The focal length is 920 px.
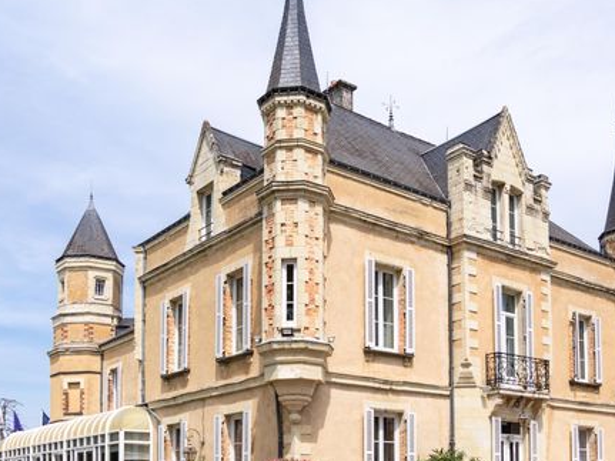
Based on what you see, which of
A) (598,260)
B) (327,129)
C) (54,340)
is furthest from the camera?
(54,340)

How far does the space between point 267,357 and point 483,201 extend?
24.3 feet

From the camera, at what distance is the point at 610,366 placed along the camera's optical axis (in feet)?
86.4

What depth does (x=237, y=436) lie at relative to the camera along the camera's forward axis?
67.8ft

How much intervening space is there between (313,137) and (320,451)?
255 inches

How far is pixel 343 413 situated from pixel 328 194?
4.56m

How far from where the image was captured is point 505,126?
23755 mm

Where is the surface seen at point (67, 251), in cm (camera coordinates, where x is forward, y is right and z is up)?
(3577, -924, -83)

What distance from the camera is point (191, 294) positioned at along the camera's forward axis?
76.9 feet

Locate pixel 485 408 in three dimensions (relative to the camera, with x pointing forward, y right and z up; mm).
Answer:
(21246, 4177, -4179)

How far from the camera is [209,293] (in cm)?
2248

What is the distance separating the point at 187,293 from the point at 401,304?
5.93 metres

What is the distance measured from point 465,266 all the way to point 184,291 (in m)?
7.24

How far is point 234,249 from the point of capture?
70.0 feet

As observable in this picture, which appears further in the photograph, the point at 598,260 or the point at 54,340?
the point at 54,340

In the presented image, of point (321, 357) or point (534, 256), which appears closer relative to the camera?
point (321, 357)

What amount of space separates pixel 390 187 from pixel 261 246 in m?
3.40

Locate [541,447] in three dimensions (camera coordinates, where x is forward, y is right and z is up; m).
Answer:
(22.61, 5.85, -5.43)

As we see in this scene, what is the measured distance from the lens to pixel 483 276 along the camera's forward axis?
22215 mm

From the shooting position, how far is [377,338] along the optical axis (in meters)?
20.3

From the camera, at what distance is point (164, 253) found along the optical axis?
25389 millimetres

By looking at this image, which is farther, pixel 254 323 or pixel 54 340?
pixel 54 340

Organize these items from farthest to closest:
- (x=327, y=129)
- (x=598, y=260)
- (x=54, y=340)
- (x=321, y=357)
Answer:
(x=54, y=340)
(x=598, y=260)
(x=327, y=129)
(x=321, y=357)
